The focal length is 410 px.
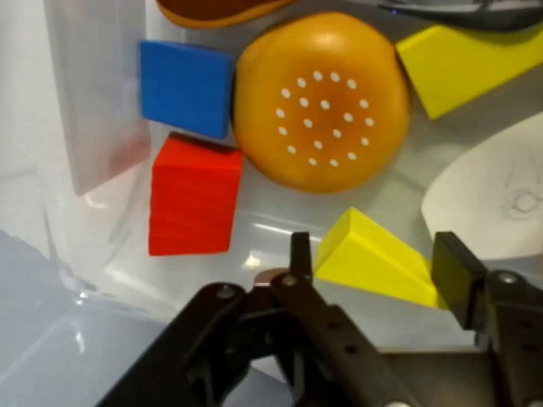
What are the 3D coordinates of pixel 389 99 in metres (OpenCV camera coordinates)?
(0.043, -0.037, 0.147)

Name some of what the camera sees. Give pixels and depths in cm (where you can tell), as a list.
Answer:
- yellow wedge block (376, 260): 15.8 cm
- red block (195, 199): 17.9 cm
- clear plastic box (95, 96)
- blue block (186, 87): 16.5 cm
- orange toy bun (323, 102): 15.3 cm

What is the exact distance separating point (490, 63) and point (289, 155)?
0.080 m

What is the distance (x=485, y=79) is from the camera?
14.5 centimetres

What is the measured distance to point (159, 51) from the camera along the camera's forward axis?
0.528 feet

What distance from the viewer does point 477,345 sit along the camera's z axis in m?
0.118

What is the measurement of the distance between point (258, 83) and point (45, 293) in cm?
23.3

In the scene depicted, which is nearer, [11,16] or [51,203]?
[11,16]

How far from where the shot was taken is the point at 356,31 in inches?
5.64

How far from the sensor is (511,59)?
140 millimetres

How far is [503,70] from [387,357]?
11.2cm

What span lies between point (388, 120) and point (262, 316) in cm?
8.5

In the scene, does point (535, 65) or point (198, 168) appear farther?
point (198, 168)

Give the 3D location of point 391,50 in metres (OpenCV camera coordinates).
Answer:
(0.043, -0.055, 0.146)

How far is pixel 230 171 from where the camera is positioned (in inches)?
6.86

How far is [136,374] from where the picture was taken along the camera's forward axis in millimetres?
89

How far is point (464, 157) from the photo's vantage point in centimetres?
17.2

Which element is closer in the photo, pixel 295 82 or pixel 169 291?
pixel 295 82
